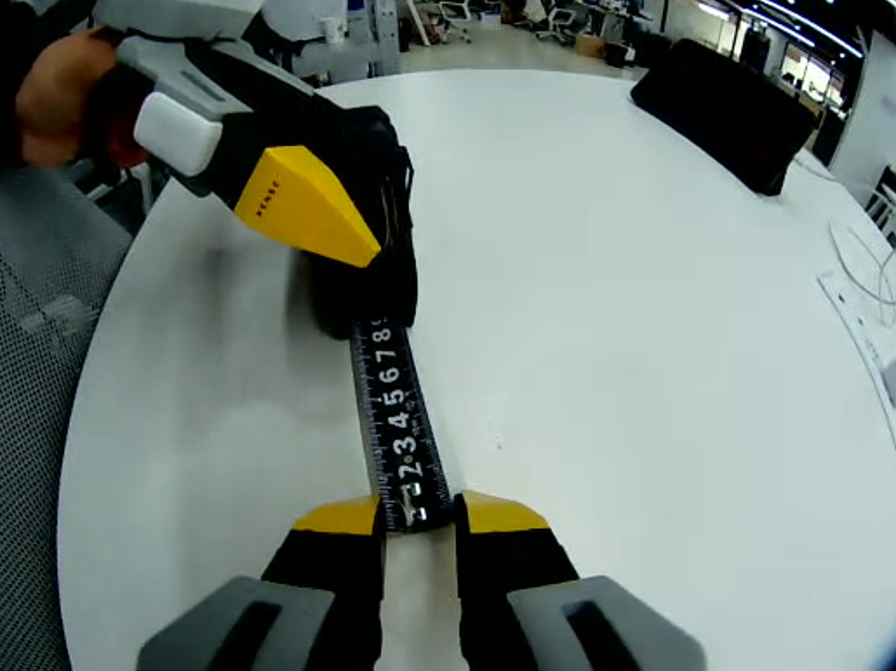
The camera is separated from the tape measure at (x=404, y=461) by 117 millimeters.
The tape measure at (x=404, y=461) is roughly 23 millimeters across.
